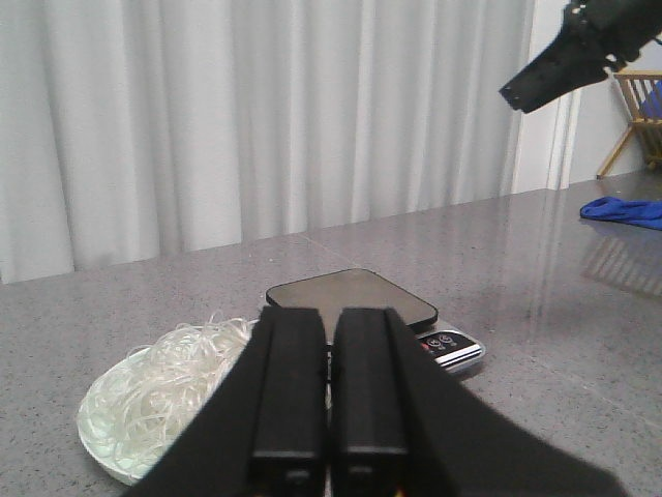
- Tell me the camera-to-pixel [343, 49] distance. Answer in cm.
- 84.1 centimetres
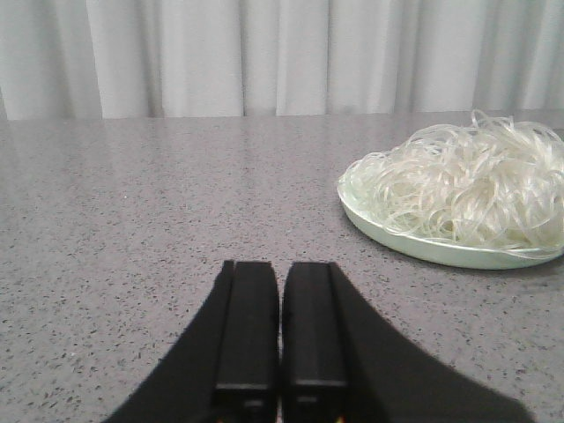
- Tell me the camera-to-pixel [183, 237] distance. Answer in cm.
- 32.4 centimetres
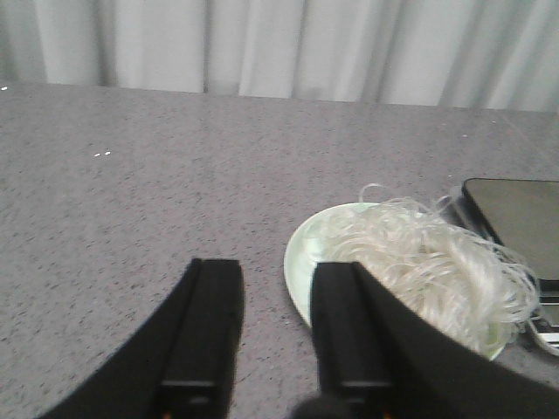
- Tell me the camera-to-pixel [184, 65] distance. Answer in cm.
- 62.2 centimetres
